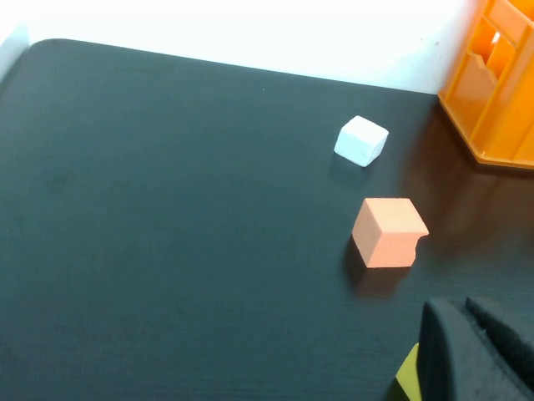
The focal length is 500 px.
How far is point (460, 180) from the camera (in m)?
0.494
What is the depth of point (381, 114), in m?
0.571
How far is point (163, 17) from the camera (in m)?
0.567
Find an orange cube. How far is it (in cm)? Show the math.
Position in the image: (389, 231)
Edge pixels: (352, 233), (428, 233)
Apparent size = 428 - 352 = 76 px
Physical size ≈ 5.9 cm
Distance from the camera = focal length · physical size / apparent size = 500 · 5.9 / 76 = 38.8 cm
